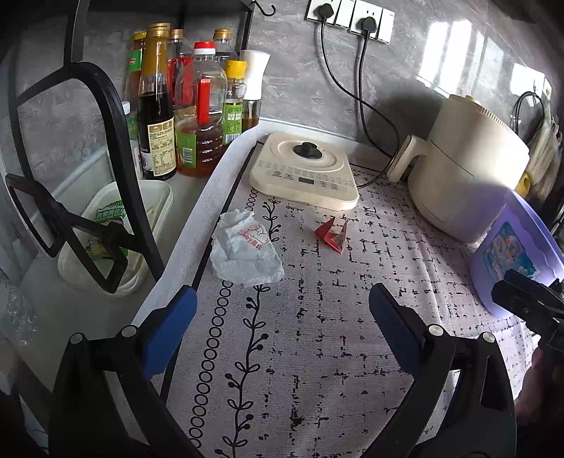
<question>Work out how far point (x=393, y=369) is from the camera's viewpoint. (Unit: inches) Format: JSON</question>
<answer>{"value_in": 6.4}</answer>
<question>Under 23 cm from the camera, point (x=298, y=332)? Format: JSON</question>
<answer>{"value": true}</answer>
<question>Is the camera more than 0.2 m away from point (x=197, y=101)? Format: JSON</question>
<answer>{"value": true}</answer>
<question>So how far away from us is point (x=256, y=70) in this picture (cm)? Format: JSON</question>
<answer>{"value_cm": 32.4}</answer>
